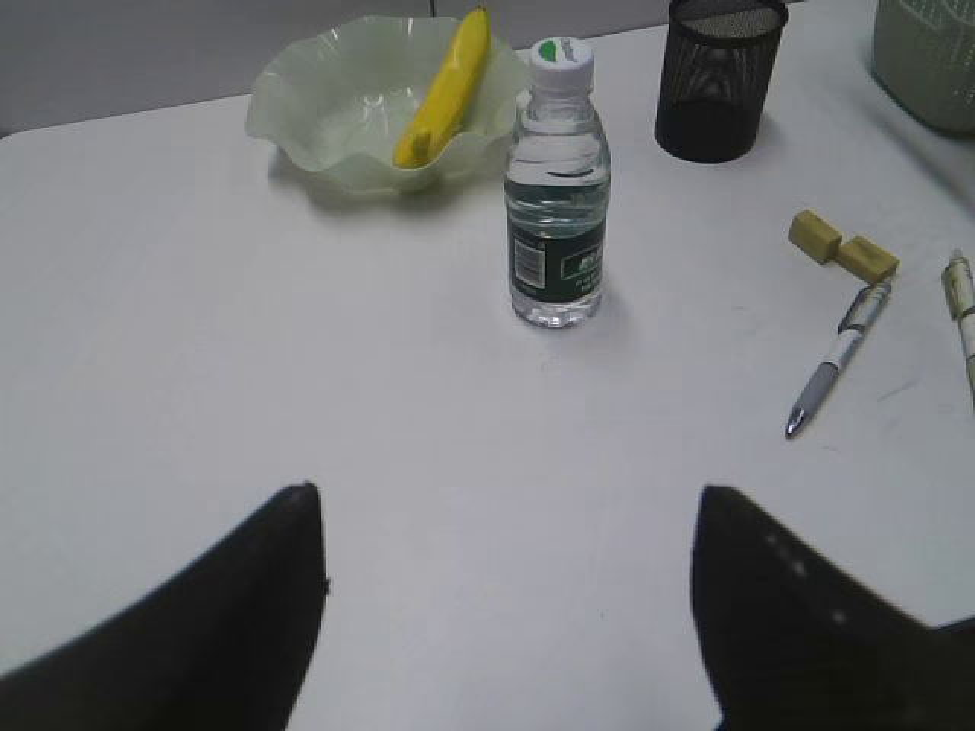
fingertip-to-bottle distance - 29.5 centimeters
